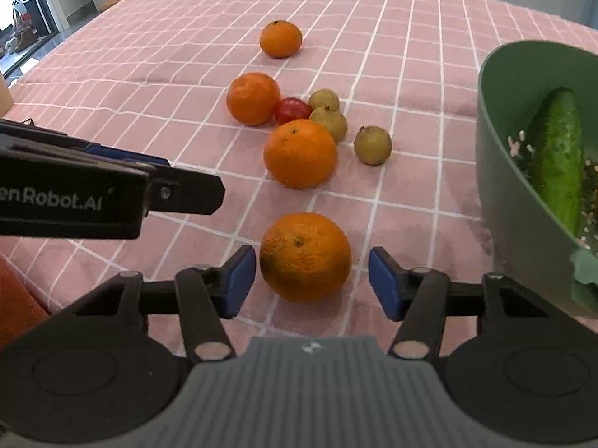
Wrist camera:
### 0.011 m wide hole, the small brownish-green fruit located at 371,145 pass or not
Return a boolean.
False

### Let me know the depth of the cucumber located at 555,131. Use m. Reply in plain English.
The camera sees the cucumber located at 555,131 at a depth of 0.173 m.

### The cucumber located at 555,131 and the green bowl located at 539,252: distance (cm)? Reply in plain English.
The distance separating the cucumber located at 555,131 and the green bowl located at 539,252 is roughly 10.2 cm.

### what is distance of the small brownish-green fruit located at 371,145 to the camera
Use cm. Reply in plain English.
The small brownish-green fruit located at 371,145 is at a depth of 21.7 cm.

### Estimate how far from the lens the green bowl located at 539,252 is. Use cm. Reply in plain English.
The green bowl located at 539,252 lies at roughly 11.4 cm from the camera.

